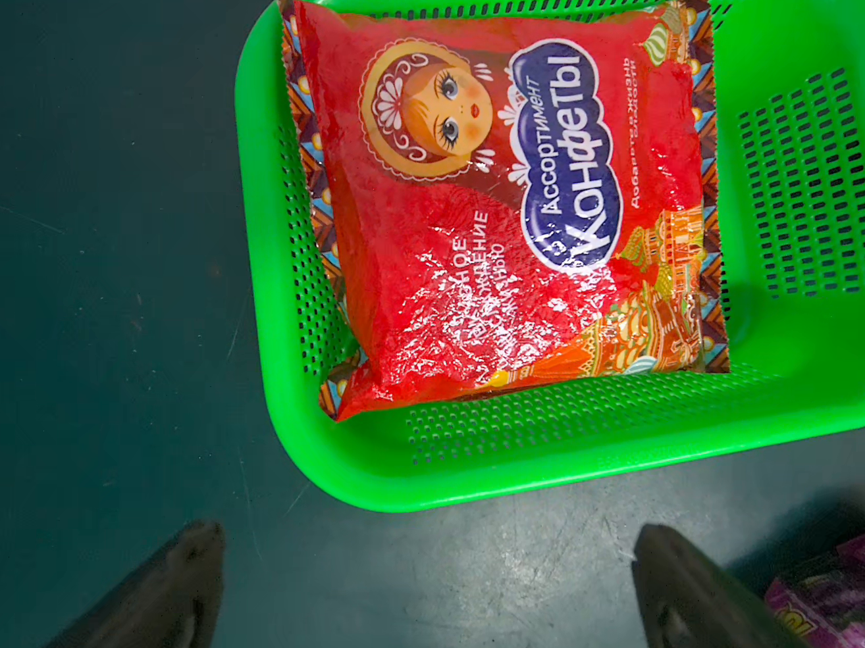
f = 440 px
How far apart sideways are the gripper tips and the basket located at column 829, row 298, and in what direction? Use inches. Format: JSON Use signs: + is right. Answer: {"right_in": 10.2}
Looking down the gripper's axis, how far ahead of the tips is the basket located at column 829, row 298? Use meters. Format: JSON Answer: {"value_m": 0.194}
